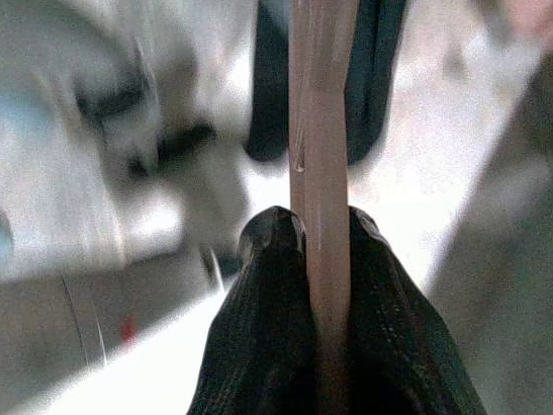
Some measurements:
Pixel (369, 307) has a depth from the camera of 62 millimetres.
Pixel (372, 289) has a depth from the camera of 64 millimetres.
Pixel (439, 201) has a depth from the camera of 681 millimetres.
Pixel (415, 131) has a depth from the camera of 693 millimetres.
Pixel (451, 135) has a depth from the camera of 691 millimetres.
Pixel (313, 93) has a depth from the camera of 73 millimetres.
